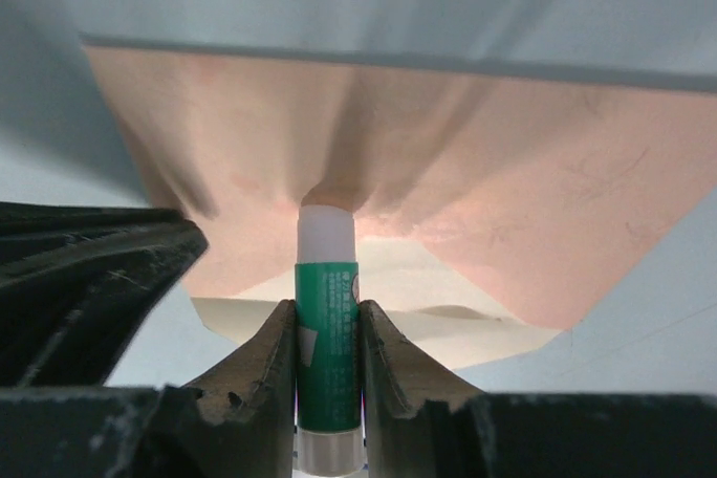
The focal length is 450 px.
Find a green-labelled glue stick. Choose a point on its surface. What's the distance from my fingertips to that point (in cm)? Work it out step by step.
Where the fingertips would meet: at (328, 305), depth ~ 14.9 cm
Green-labelled glue stick: at (328, 383), depth ~ 12.5 cm
Ahead = object depth - fingertip depth = 12.5 - 14.9 = -2.4 cm
Right of the fingertips ~ 0.0 cm
Down from the fingertips ~ 1.9 cm
Distance = sqrt(ahead**2 + right**2 + down**2) = sqrt((-2.4)**2 + 0.0**2 + 1.9**2) = 3.1 cm
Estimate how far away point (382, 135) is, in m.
0.117
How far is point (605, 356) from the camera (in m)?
0.212
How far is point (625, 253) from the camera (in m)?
0.147
